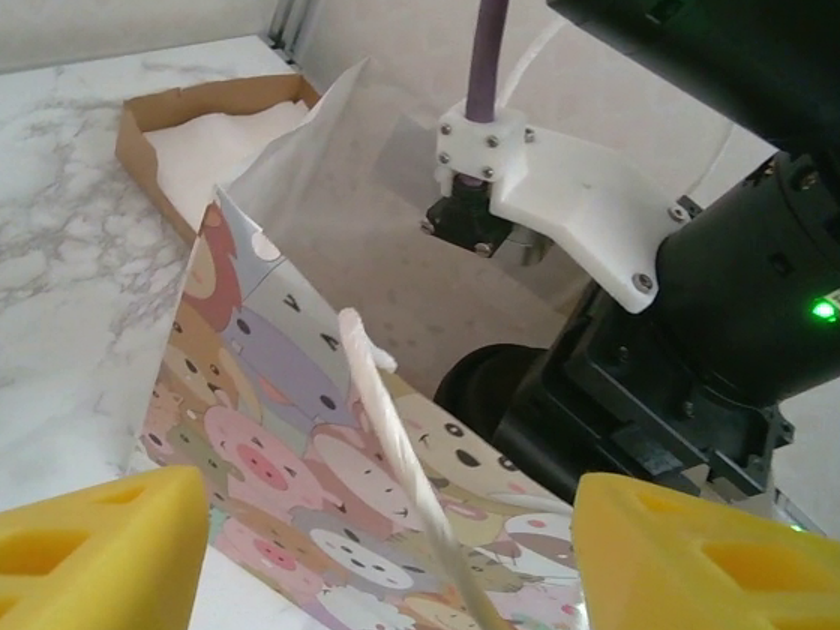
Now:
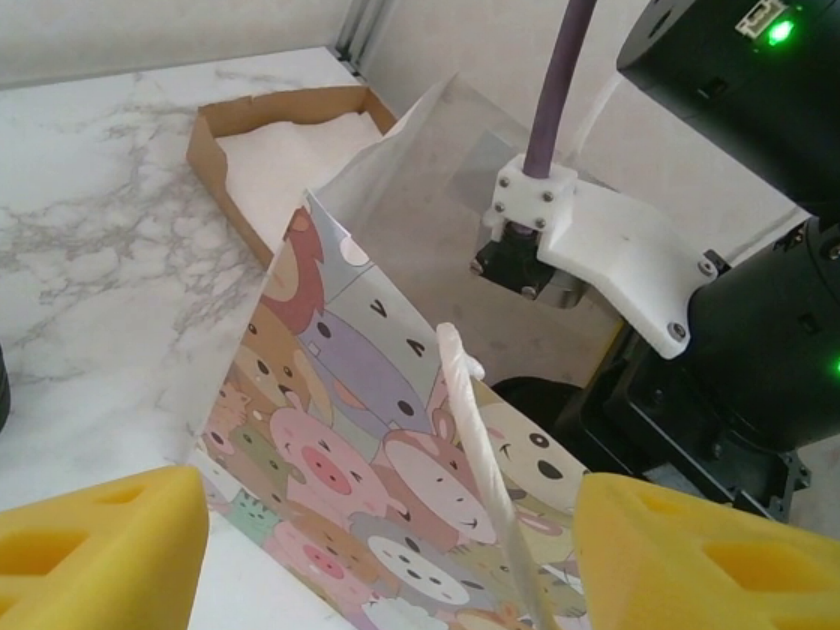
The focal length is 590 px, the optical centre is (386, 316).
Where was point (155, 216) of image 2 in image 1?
[84, 216]
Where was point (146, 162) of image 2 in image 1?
[72, 160]
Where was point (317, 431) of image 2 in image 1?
[248, 428]
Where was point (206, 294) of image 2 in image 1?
[143, 293]
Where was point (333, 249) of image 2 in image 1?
[245, 244]
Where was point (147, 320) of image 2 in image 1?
[82, 323]
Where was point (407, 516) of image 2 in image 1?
[342, 508]
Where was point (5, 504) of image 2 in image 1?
out of view
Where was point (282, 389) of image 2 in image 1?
[211, 387]
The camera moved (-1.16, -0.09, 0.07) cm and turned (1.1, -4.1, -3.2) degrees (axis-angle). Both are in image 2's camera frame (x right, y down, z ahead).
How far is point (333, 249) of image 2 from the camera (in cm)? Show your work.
In image 1: (245, 244)
Lens distortion: small
Without the rotation = (245, 244) rotated by (-1.1, 4.1, 3.2) degrees = (293, 250)
Parallax in x = 293 - 333 = -40 px
Pixels from centre = 293 - 386 = -93 px
Depth = (focal length × move right - pixels from centre × move ahead) / parallax = (590 × (-1.16) - (-93) × 0.07) / (-40) = (-684.4 - (-6.51)) / (-40) = -677.89 / (-40) = 16.9 cm
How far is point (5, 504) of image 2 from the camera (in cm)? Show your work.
In image 1: out of view, so can't triangulate
Estimated depth ≈ 32.2 cm
